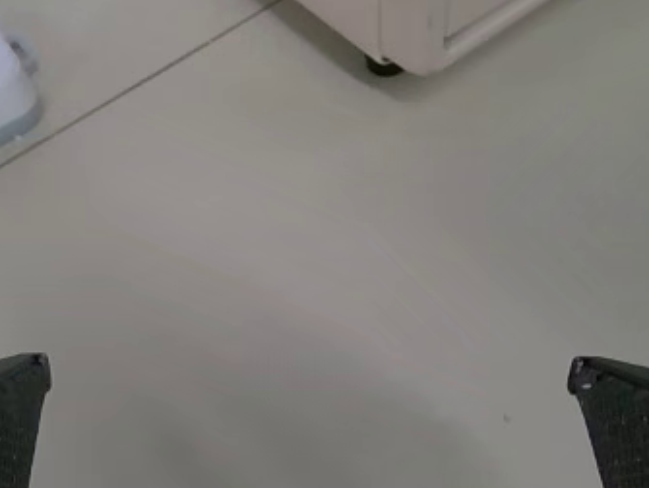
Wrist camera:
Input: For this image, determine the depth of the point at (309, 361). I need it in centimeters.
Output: roughly 22.3 cm
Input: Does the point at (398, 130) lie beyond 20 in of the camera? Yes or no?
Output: no
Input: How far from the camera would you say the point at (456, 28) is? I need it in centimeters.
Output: roughly 27.0 cm
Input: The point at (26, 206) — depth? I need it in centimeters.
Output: roughly 27.0 cm
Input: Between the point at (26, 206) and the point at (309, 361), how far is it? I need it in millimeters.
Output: roughly 124 mm
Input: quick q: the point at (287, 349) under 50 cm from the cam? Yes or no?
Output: yes
